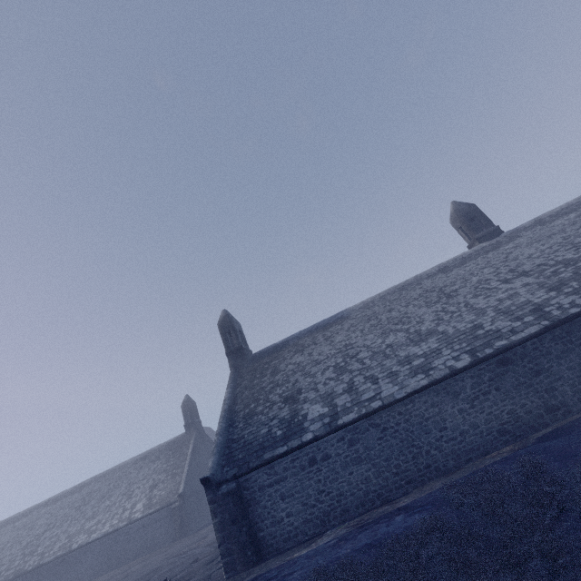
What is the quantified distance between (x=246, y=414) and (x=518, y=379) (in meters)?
11.8

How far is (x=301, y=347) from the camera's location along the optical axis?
1808 cm

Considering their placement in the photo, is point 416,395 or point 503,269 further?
point 503,269

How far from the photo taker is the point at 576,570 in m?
3.62

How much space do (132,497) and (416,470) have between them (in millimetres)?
31280

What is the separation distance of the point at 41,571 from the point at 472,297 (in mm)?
42765

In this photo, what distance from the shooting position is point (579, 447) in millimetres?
7668

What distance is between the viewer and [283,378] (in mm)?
15977

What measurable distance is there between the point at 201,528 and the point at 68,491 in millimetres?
21849

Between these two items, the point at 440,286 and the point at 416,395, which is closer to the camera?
the point at 416,395

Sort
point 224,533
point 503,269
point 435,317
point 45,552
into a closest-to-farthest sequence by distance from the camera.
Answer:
point 224,533 → point 435,317 → point 503,269 → point 45,552

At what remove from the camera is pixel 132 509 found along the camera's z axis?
2775 cm

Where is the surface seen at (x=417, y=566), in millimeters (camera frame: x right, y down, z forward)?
(2353, 5120, 5398)

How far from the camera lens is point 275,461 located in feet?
38.2

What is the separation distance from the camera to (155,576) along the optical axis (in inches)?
625

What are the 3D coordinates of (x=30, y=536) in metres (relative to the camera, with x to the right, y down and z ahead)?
(-27.84, 26.28, 31.09)

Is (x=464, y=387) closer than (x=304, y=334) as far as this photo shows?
Yes

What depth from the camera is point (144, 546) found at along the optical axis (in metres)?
25.7

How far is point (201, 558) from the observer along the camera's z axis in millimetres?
14930

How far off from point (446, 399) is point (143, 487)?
32.2 m

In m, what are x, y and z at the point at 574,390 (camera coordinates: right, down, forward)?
(10.19, 3.60, 10.43)

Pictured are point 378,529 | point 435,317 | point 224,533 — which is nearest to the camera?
point 378,529

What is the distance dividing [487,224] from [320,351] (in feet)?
48.9
